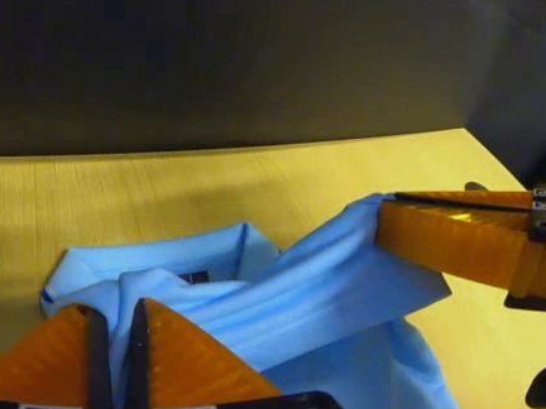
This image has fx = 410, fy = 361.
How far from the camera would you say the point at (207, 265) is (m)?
approximately 0.297 metres

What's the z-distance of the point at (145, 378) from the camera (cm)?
approximately 8.9 centimetres

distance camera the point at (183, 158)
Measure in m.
approximately 0.352 metres

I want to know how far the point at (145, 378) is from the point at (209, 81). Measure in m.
approximately 0.212 metres

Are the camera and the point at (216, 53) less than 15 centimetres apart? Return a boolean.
false

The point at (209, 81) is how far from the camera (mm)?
approximately 249 millimetres

